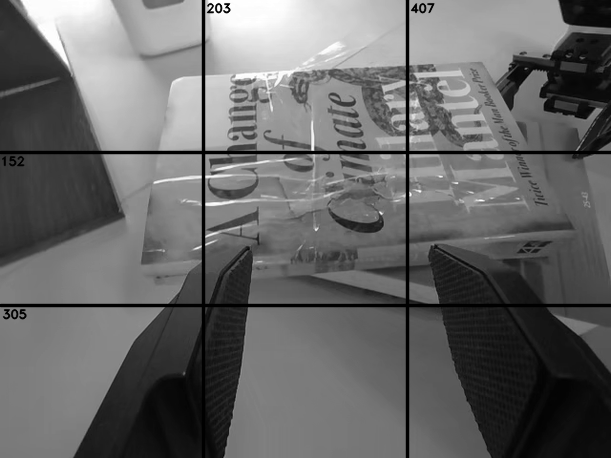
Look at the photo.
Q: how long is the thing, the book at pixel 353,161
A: approximately 24.6 cm
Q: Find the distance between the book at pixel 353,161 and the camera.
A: approximately 24.6 cm
